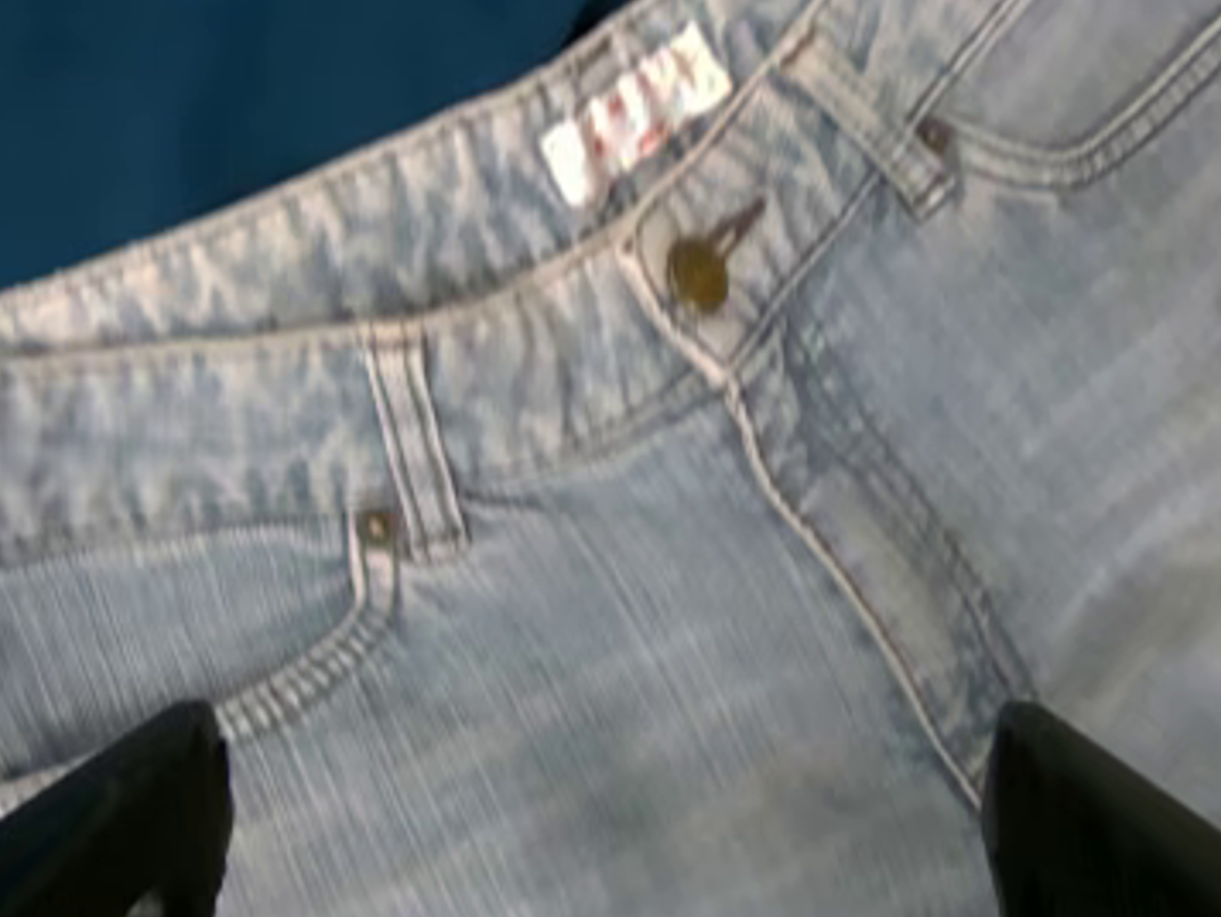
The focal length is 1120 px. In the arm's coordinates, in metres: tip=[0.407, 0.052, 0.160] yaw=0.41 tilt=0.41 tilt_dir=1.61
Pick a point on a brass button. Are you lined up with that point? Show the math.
Brass button: at (696, 261)
Where the gripper would land: (505, 458)
Offset right in the picture ≈ 0.045 m
Offset up in the picture ≈ 0.046 m
Picture right, in the arm's axes = (cos(yaw), sin(yaw)) = (cos(0.41), sin(0.41)) = (0.917, 0.399)
Picture up, in the arm's axes = (-sin(yaw), cos(yaw)) = (-0.399, 0.917)
Move = offset right × picture right + offset up × picture up = 0.045 × (0.917, 0.399) + 0.046 × (-0.399, 0.917) = (0.023, 0.060) m
New position = tip + move = (0.407, 0.052) + (0.023, 0.060) = (0.430, 0.112) m
Length of the move = √(0.023² + 0.060²) = 0.064 m
Lined up (within 0.02 m)? 0.064 ≥ 0.02, so no
